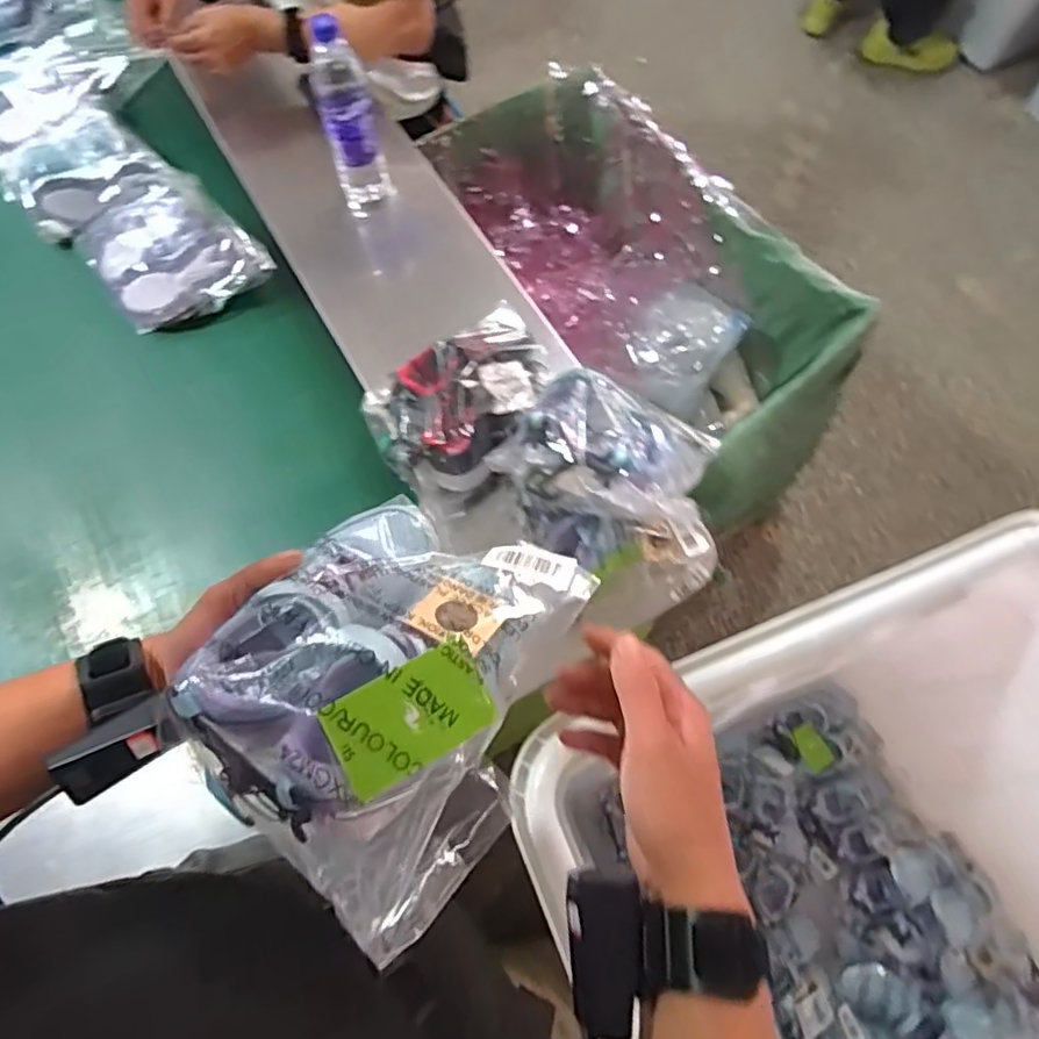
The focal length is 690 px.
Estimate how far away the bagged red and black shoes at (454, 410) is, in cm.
78.5
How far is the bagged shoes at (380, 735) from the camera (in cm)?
36.6
